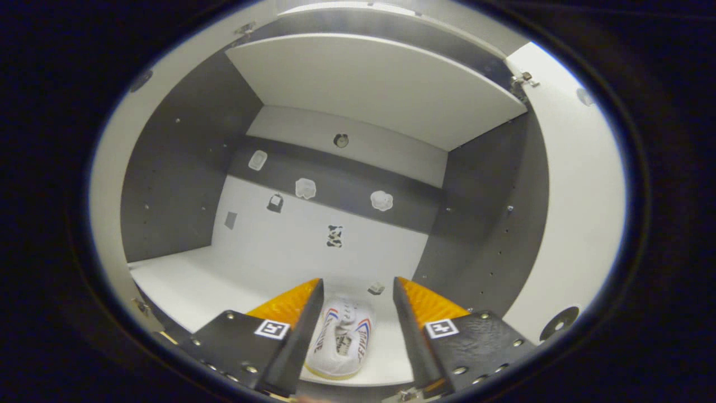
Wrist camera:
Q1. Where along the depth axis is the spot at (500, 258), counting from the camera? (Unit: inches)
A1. About 6.0 inches.

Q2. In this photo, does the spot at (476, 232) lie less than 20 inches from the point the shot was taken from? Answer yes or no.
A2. Yes.

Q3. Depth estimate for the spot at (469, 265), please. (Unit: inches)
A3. About 8.2 inches.

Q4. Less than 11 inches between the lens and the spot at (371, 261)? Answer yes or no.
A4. No.

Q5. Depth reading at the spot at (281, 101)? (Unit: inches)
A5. About 13.2 inches.

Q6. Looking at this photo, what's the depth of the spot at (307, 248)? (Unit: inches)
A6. About 14.4 inches.

